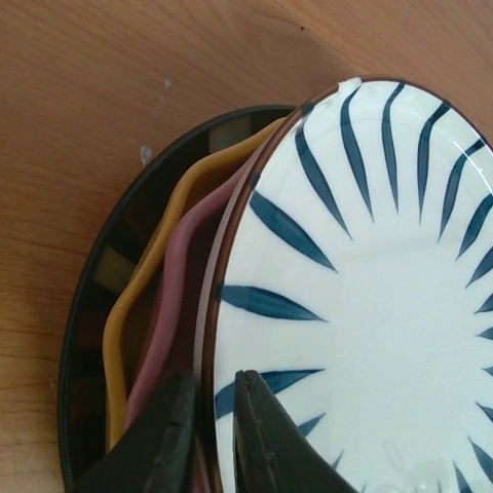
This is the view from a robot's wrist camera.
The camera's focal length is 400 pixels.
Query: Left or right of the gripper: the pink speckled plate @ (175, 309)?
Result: left
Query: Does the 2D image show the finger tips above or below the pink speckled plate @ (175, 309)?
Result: below
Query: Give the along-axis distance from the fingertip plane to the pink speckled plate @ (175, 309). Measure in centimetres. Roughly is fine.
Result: 2 centimetres
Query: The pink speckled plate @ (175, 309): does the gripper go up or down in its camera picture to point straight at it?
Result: up
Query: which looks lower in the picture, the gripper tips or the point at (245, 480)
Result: the point at (245, 480)
